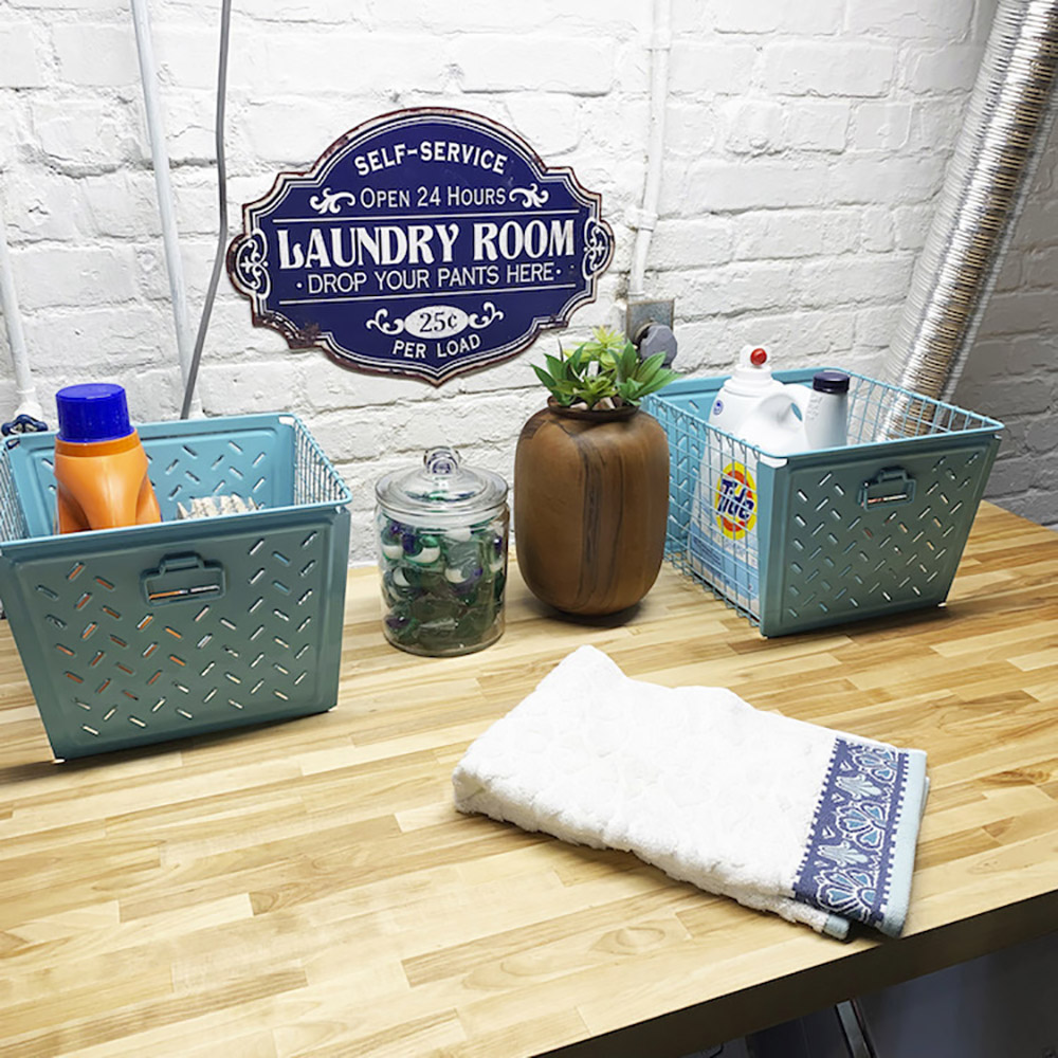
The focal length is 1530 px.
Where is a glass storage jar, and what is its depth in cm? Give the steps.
Location: (442, 555)
Edge pixels: (440, 448), (444, 655)
Size in the image = √((444 - 440)² + (655 - 448)²) = 207 px
Physical size ≈ 21.2 cm
Distance from the camera = focal length × physical size / size in the image = 1530 × 21.2 / 207 = 156.7 cm
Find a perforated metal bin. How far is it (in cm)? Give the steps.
Location: (824, 506)
Edge pixels: (669, 515), (980, 496)
Size in the image = √((980 - 669)² + (515 - 496)²) = 312 px
Physical size ≈ 33.1 cm
Distance from the camera = focal length × physical size / size in the image = 1530 × 33.1 / 312 = 162.3 cm
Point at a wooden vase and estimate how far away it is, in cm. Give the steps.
Location: (590, 506)
Edge pixels: (588, 614), (593, 413)
Size in the image = √((593 - 588)² + (614 - 413)²) = 201 px
Physical size ≈ 21.0 cm
Distance from the camera = focal length × physical size / size in the image = 1530 × 21.0 / 201 = 159.9 cm
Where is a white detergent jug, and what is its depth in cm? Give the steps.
Location: (740, 464)
Edge pixels: (708, 579), (784, 386)
Size in the image = √((784 - 708)² + (579 - 386)²) = 207 px
Physical size ≈ 22.6 cm
Distance from the camera = focal length × physical size / size in the image = 1530 × 22.6 / 207 = 167.0 cm
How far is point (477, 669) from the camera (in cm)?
156.6
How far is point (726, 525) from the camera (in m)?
1.668
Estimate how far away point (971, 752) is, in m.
1.424
